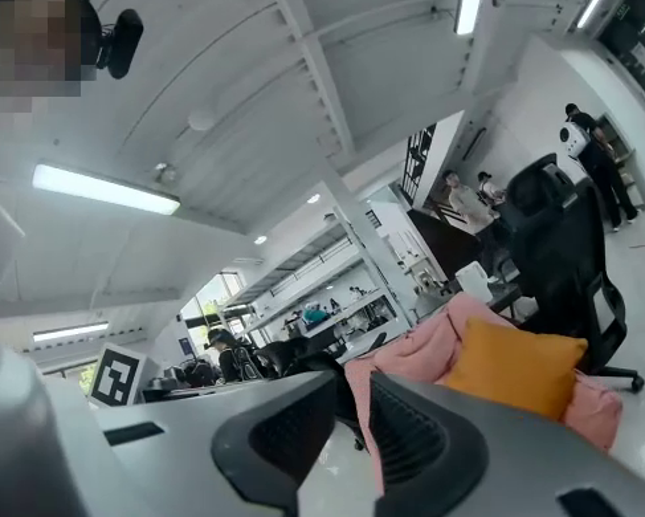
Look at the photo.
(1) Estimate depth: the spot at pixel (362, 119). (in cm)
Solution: Around 227.2 centimetres
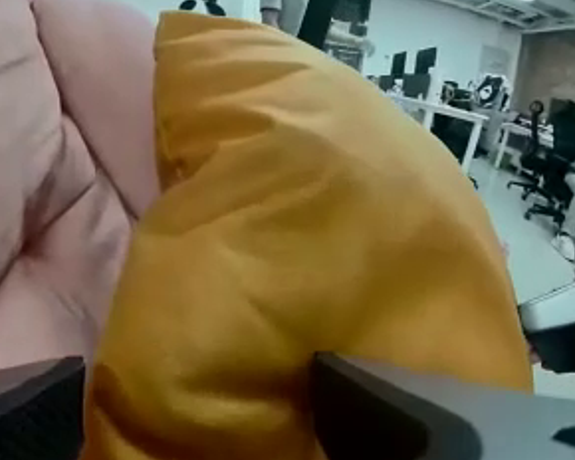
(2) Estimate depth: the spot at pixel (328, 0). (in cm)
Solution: Around 39.9 centimetres
